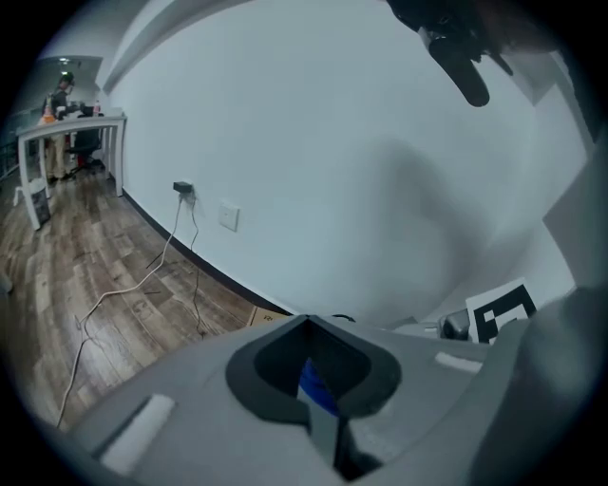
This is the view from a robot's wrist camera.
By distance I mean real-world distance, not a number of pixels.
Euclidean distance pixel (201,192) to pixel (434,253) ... 81.6 centimeters
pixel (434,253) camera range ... 33.6 centimeters
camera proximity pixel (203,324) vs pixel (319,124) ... pixel (319,124)
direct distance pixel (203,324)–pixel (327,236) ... 57.5 centimeters
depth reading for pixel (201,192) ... 46.2 centimeters
